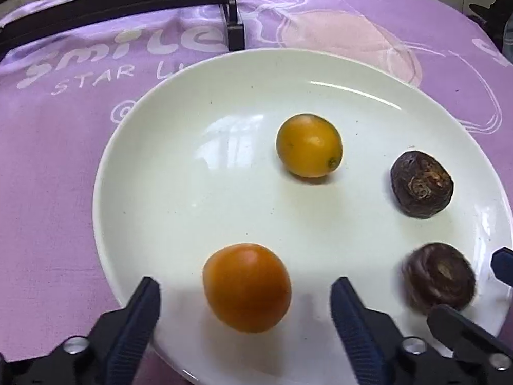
Q: Imagine the robot picked up the small yellow-orange round fruit at (x=247, y=287) and placed it at the white plate at (x=190, y=180). Would it have moved the object closer to the camera or farther from the camera?
a: closer
b: farther
A: b
Q: which direction does the white plate at (x=190, y=180) need to be dragged to reach the dark wrinkled fruit at (x=421, y=184), right or left?
a: right
b: left
A: a
Q: Which 3D move takes the small yellow-orange round fruit at (x=247, y=287) to the dark wrinkled fruit at (x=421, y=184), stated as camera left/right, up/down and forward/back distances?
a: 4 inches right, 2 inches up, 2 inches forward
b: 4 inches left, 2 inches up, 2 inches forward
c: 4 inches right, 2 inches down, 2 inches forward
d: 4 inches left, 2 inches down, 2 inches forward
A: a
Q: Check this for me: is the small yellow-orange round fruit at (x=247, y=287) wider than 3 inches?
a: No
b: Yes
A: a
Q: Toward the small yellow-orange round fruit at (x=247, y=287), does the white plate at (x=190, y=180) need to move up or down in the image?
a: down
b: up
A: a
